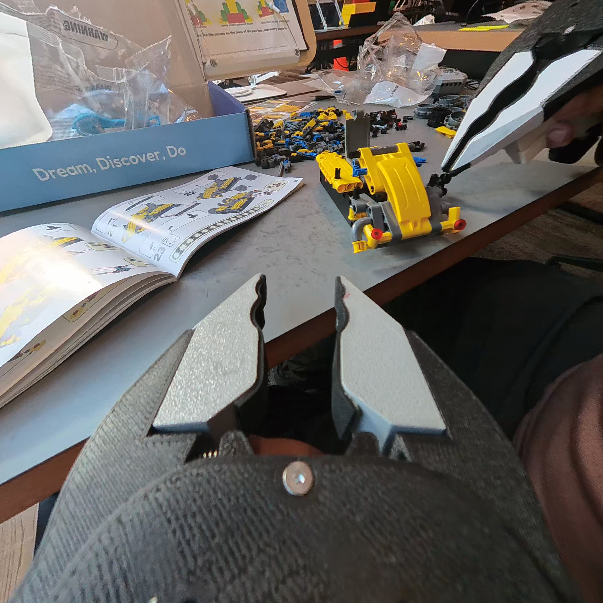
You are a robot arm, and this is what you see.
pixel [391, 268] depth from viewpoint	190 millimetres.
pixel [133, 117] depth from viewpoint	258 millimetres.
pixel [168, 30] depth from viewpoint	410 millimetres.
